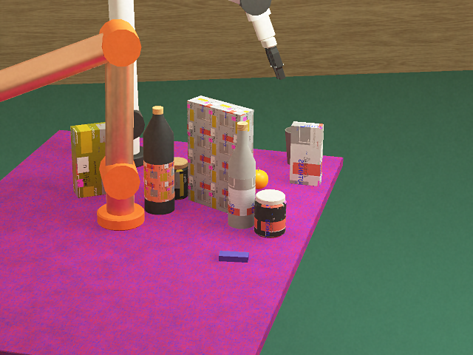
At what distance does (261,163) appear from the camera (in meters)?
3.629

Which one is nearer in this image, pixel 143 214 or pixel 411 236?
pixel 143 214

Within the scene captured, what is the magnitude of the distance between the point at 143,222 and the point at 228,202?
25.0 cm

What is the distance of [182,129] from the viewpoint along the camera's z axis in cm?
603.8

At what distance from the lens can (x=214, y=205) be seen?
3.284 metres

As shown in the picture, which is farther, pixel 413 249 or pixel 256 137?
pixel 256 137

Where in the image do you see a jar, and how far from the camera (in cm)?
(270, 214), 307.3 cm

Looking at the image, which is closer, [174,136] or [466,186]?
[466,186]

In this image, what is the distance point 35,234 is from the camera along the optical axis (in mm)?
3118

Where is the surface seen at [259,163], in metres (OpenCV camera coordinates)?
(0.075, -0.044, 3.623)

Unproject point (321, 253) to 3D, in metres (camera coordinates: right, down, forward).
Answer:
(0.351, 0.314, 4.665)

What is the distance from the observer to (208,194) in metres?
3.288

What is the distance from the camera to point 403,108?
6403 millimetres

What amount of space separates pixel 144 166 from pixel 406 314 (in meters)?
1.433

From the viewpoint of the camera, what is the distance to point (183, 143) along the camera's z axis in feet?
12.418

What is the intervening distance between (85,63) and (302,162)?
80.3cm

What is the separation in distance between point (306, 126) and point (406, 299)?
1.186 meters

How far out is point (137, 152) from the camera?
360.3cm
